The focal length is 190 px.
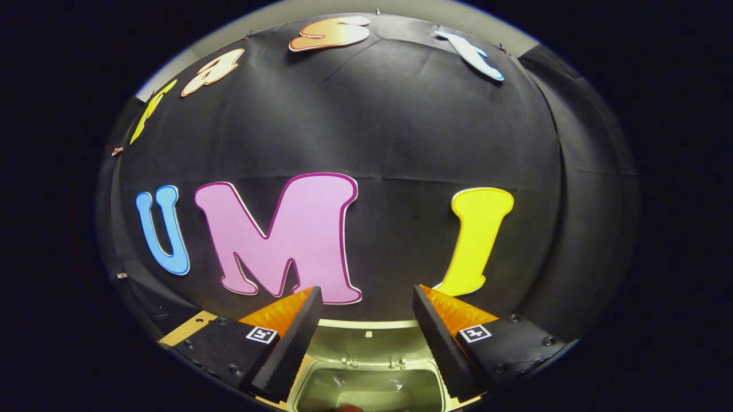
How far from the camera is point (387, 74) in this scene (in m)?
0.246

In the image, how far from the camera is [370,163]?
28.1 cm

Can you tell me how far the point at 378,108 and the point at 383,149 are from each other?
0.084 m

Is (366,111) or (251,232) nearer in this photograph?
(366,111)

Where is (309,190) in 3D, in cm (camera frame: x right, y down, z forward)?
(-9.1, -3.8, 28.3)

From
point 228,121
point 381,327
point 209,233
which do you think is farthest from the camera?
point 209,233

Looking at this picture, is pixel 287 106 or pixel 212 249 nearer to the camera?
pixel 287 106

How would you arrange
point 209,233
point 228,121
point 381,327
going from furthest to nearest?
point 209,233 > point 228,121 > point 381,327

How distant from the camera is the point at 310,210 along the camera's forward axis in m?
0.290

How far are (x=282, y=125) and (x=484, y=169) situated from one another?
0.376 metres

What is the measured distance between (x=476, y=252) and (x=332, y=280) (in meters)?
0.296

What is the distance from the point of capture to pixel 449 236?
0.315 metres

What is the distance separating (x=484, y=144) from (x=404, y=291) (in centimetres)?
37.2

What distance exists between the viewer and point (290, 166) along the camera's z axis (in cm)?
27.4

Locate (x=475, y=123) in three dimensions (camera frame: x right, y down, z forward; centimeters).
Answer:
(20.8, -19.1, 27.1)

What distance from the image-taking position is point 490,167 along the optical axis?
0.290m

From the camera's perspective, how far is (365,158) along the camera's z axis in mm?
279

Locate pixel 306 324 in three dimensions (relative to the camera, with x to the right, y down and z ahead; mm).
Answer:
(-38, 82, 93)

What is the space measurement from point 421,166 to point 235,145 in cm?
33.7

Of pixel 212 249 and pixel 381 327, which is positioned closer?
pixel 381 327

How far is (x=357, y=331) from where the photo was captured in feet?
0.390

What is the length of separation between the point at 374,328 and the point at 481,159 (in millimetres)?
344

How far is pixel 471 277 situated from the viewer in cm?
34.6
